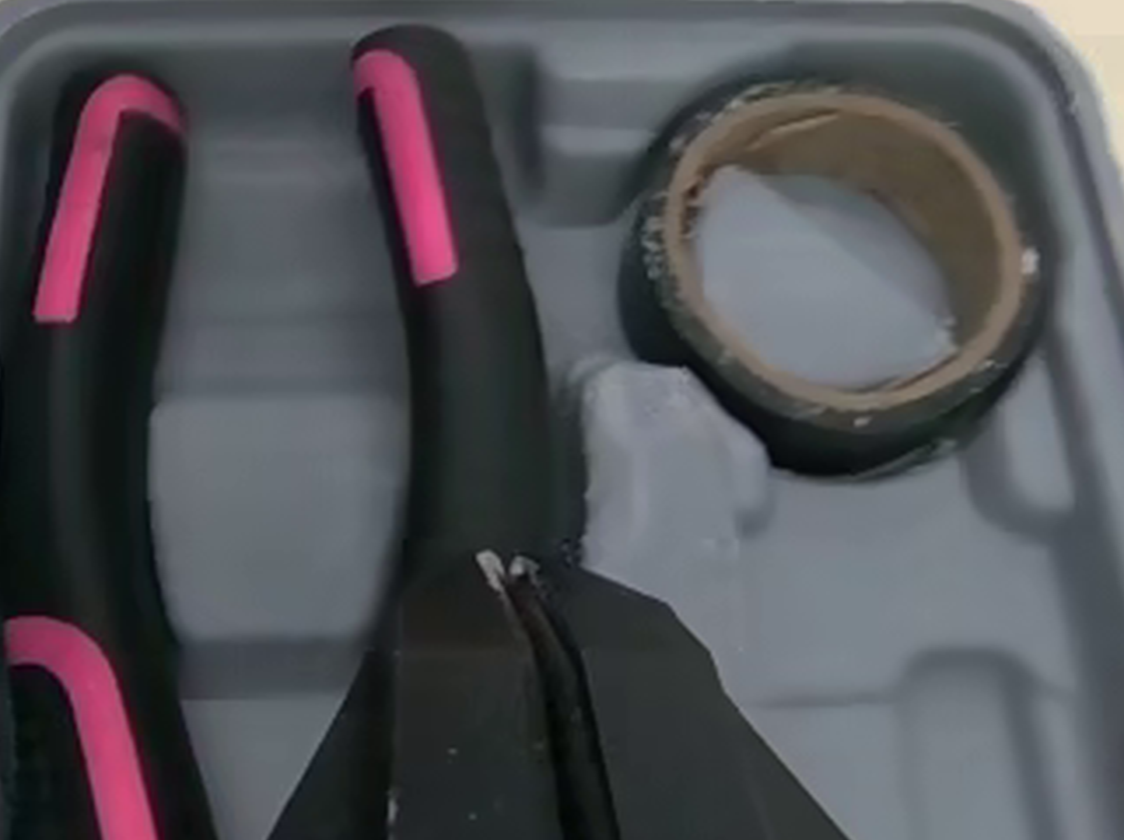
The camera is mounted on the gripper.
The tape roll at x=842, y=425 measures 1.7 in across.
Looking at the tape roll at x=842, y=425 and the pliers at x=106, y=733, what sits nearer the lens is the pliers.
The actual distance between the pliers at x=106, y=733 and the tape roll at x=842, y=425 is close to 2.9 in.
